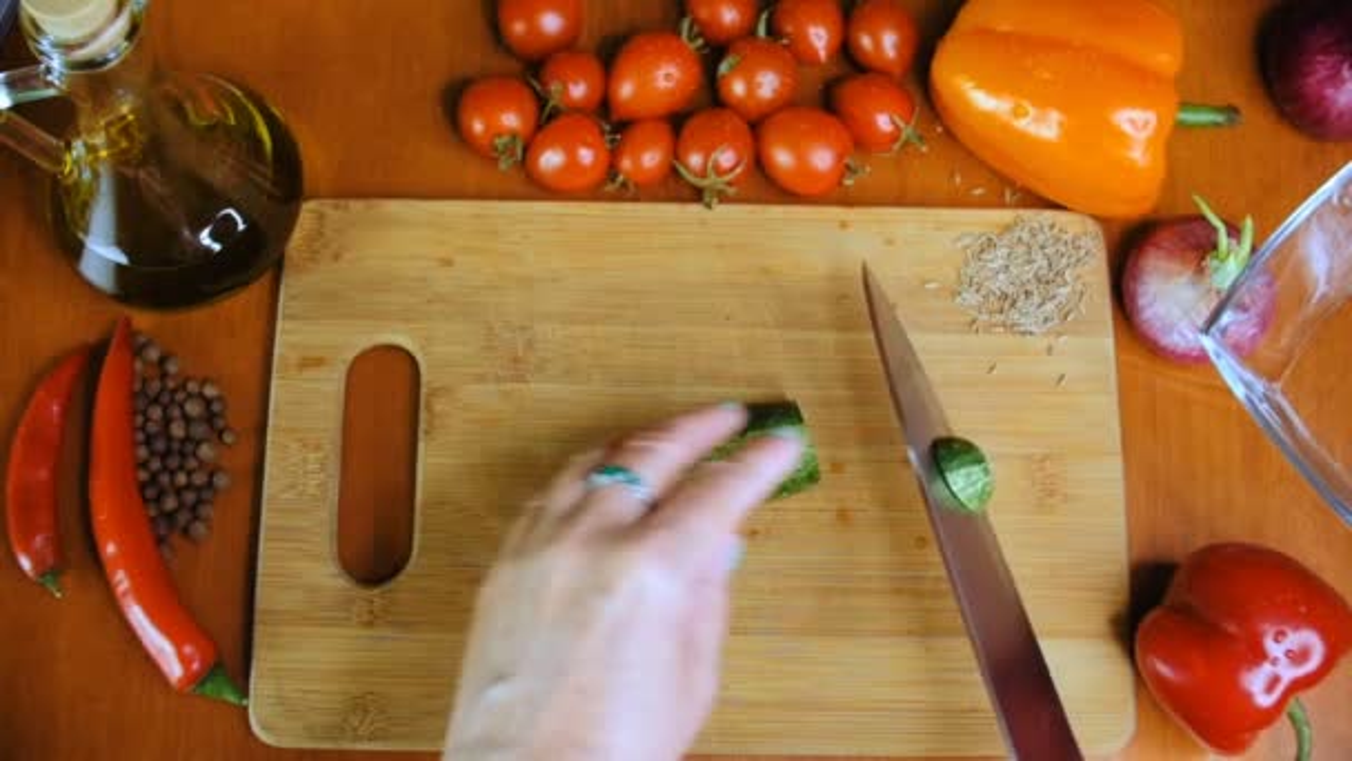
the cherry tomato at (714, 152), width
Answer: About 0.030m
Measure the width of the cutting board handle hole from the image.
Answer: About 0.028m
Measure the cutting board handle hole for me, longest side.
Answer: About 0.091m
